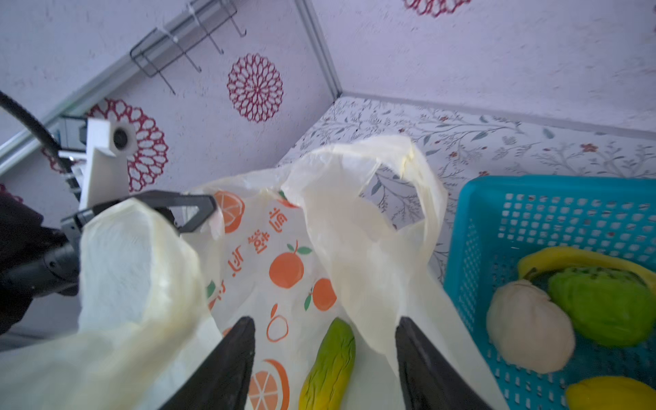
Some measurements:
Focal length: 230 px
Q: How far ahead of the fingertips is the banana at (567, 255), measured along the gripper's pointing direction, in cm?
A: 14.9 centimeters or so.
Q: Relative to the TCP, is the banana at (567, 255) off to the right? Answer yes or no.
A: yes
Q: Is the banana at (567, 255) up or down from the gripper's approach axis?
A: In the gripper frame, the vertical direction toward the banana at (567, 255) is down.
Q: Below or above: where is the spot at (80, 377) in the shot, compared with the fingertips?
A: The spot at (80, 377) appears below the fingertips in the shot.
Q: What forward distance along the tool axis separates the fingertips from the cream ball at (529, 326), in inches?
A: 3.3 inches more.
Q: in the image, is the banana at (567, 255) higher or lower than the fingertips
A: The banana at (567, 255) is higher in the image.
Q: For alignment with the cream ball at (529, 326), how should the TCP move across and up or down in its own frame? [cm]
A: The alignment correction needed for the cream ball at (529, 326) in the gripper's frame is 20.2 centimeters right and 11.9 centimeters down.
